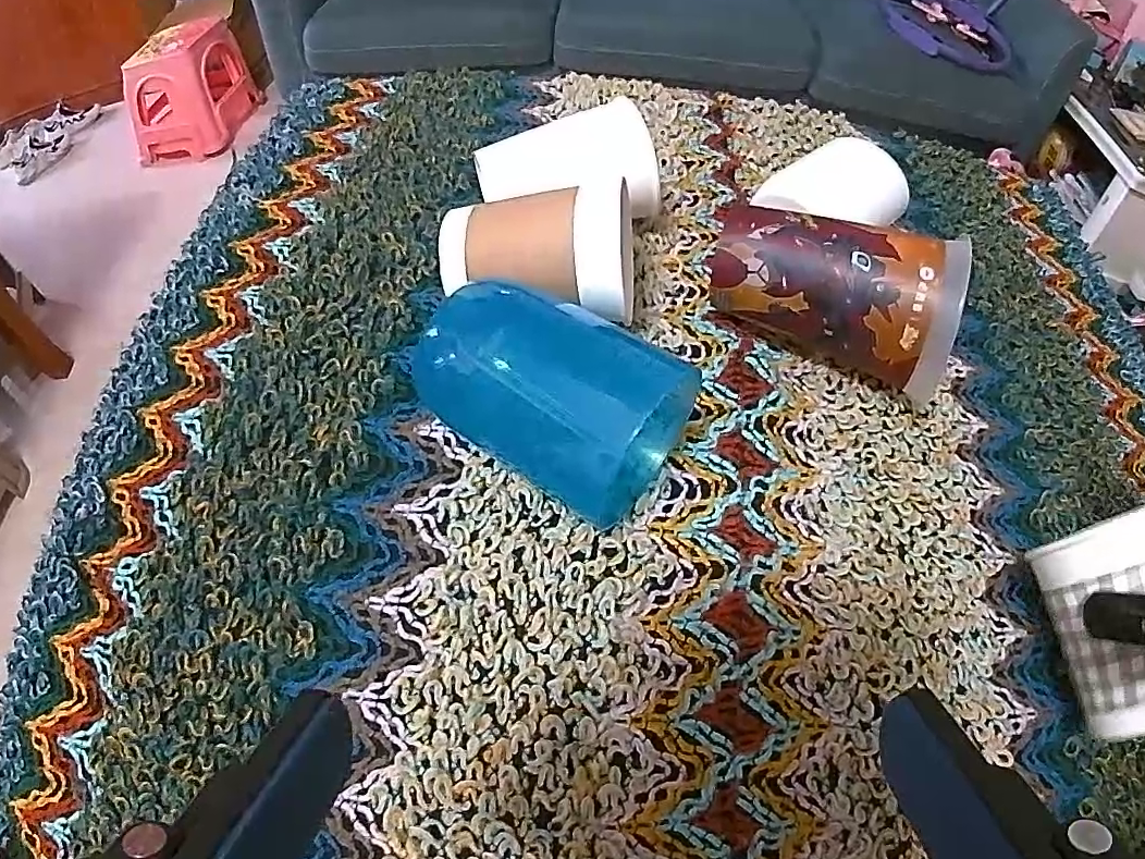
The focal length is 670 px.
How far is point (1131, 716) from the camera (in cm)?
21.7
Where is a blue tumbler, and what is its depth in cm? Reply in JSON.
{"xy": [538, 382], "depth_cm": 23.2}
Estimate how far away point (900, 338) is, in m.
0.27
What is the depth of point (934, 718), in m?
0.09
